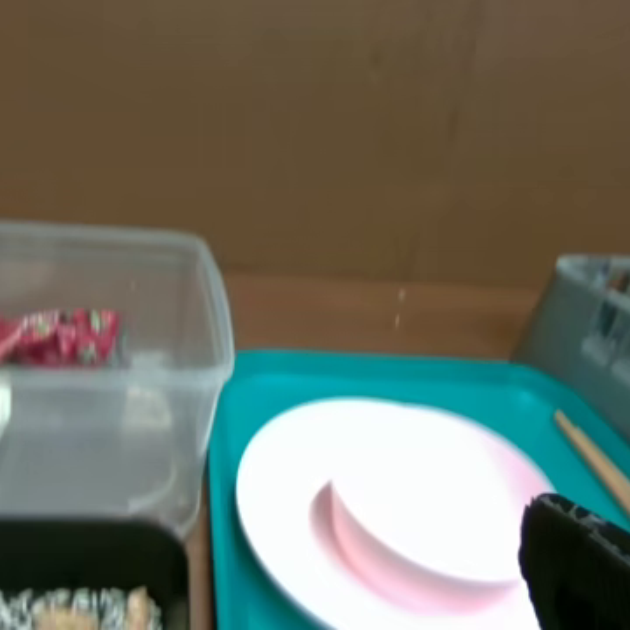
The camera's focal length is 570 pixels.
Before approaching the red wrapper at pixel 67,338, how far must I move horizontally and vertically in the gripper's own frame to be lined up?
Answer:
12.4 centimetres to the left / 10.7 centimetres down.
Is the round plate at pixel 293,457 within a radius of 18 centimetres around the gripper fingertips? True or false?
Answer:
False.
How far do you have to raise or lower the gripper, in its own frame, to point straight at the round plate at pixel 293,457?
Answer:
15.9 centimetres down.
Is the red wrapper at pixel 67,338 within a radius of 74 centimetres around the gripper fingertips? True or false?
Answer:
True.
